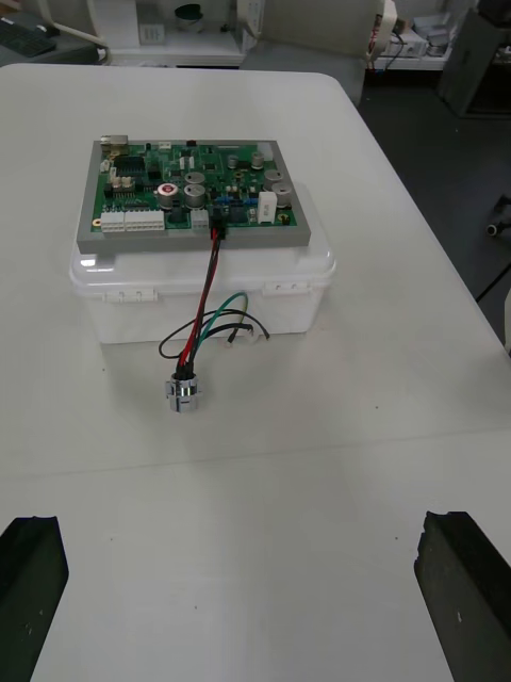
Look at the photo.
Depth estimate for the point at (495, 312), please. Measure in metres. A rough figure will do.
About 1.56 metres
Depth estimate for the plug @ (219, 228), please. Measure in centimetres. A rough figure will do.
About 34 centimetres
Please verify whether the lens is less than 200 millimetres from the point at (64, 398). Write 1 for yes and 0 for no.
0
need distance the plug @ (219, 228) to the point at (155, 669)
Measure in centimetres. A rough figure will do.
About 33 centimetres
